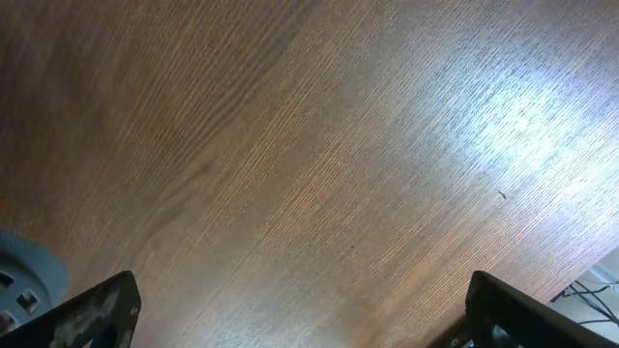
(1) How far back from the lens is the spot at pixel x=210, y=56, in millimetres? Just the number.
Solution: 228
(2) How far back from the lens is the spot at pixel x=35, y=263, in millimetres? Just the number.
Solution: 266
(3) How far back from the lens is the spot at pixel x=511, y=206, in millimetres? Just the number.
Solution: 290
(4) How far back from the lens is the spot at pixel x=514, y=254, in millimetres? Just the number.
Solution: 312
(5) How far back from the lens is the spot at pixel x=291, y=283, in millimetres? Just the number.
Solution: 309
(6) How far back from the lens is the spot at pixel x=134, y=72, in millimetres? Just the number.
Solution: 229
